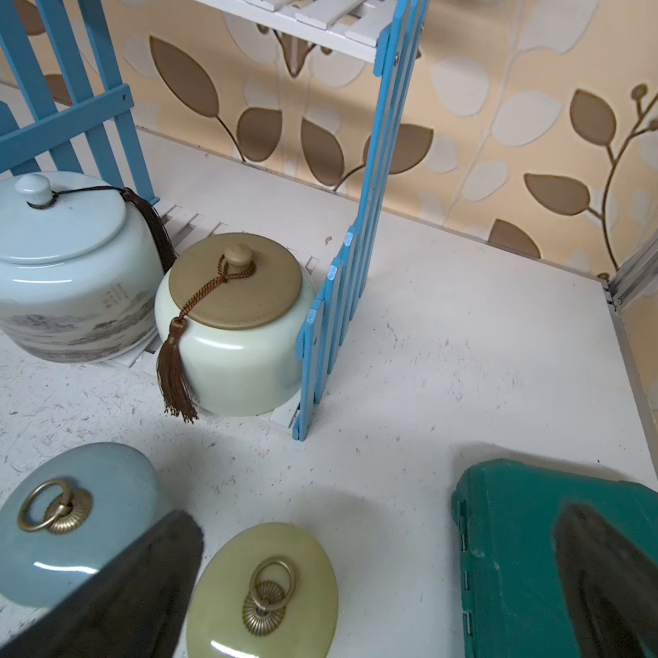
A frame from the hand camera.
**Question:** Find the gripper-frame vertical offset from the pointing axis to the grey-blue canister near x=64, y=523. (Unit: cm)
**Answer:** 9.1 cm down

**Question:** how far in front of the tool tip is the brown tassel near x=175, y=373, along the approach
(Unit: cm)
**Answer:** 16.5 cm

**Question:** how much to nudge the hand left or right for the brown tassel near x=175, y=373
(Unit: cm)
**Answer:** 14.8 cm to the left

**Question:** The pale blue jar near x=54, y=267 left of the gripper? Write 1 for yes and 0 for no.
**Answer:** 1

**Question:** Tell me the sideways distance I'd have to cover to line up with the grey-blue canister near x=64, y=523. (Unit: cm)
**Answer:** 16.6 cm to the left

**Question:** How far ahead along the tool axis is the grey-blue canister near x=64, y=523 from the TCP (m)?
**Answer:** 0.067 m

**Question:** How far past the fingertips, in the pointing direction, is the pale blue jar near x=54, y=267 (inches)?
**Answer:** 7.1 in

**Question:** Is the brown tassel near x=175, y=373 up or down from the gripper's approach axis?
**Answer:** down

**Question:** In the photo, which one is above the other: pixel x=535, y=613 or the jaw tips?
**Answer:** the jaw tips

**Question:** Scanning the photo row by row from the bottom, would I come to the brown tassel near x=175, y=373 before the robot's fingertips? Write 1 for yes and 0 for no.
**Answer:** 0

